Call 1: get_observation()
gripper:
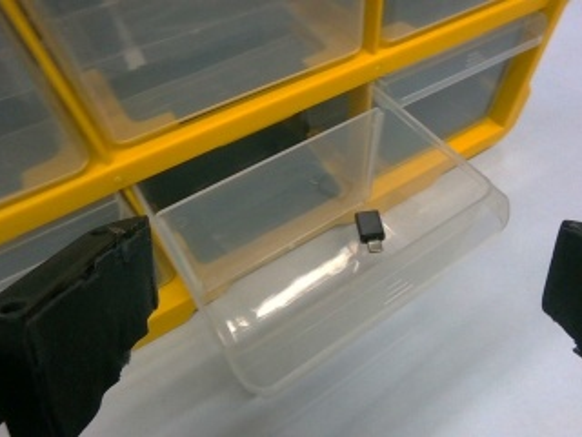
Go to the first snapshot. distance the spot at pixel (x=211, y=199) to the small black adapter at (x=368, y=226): 0.10 m
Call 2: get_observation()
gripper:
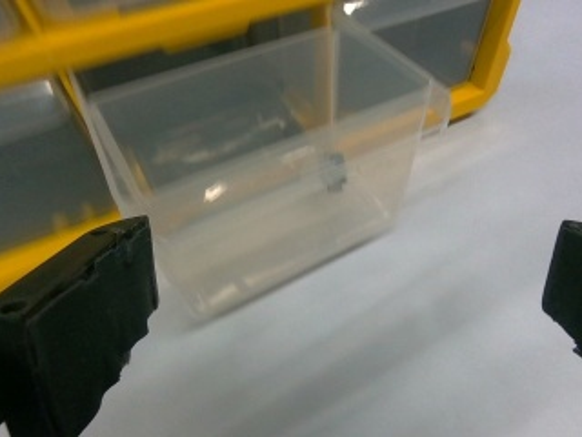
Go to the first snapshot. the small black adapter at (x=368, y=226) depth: 0.23 m
